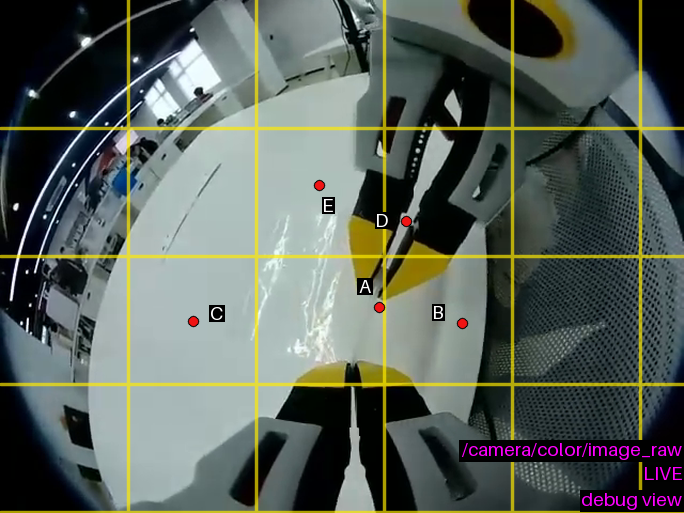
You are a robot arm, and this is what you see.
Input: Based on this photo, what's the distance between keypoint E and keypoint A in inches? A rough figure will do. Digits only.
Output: 8
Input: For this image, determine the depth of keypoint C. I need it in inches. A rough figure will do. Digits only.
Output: 11
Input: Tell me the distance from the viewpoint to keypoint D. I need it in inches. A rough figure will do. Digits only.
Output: 10
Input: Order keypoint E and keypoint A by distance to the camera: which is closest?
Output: keypoint A
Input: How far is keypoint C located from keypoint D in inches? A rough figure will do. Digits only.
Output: 13
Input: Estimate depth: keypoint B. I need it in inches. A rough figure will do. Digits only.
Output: 7
